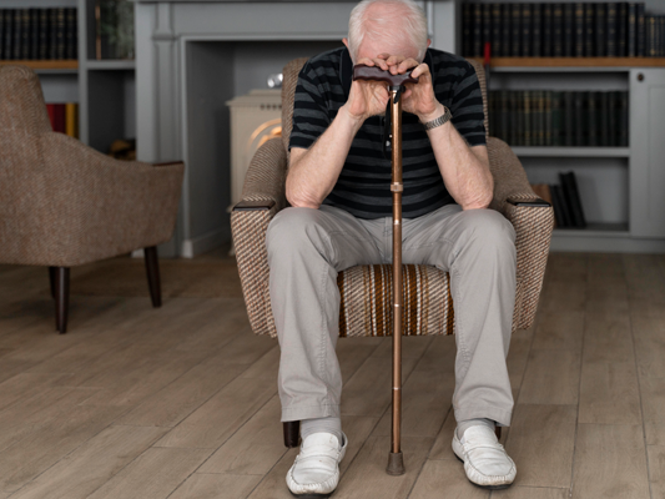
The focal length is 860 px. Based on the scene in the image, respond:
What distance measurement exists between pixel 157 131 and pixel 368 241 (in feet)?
7.75

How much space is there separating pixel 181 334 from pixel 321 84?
1086 mm

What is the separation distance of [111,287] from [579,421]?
1.97m

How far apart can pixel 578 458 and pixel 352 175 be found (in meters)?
0.69

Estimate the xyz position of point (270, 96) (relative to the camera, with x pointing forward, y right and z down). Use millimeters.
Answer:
(3818, -277, -678)

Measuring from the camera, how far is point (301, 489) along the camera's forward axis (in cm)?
138

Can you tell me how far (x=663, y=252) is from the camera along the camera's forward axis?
3996mm

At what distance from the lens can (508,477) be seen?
1412 millimetres

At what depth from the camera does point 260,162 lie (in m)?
1.89

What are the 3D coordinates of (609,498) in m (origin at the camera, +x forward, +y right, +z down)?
(1.38, 0.44, 0.40)

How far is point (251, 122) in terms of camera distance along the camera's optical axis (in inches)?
152

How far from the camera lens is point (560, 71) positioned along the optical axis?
4083 mm

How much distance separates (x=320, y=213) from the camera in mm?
1577

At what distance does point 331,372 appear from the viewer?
58.9 inches

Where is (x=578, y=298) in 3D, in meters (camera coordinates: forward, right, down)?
(3.01, 0.85, 0.17)

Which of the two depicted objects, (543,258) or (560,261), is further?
(560,261)

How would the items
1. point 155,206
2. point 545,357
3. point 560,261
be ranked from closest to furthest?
point 545,357
point 155,206
point 560,261

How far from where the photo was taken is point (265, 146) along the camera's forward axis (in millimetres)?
2015

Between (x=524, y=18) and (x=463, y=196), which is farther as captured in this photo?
(x=524, y=18)

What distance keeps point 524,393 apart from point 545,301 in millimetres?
1073

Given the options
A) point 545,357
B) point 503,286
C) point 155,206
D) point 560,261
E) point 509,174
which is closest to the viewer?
point 503,286

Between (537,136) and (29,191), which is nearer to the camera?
(29,191)

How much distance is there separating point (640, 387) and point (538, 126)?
2303mm
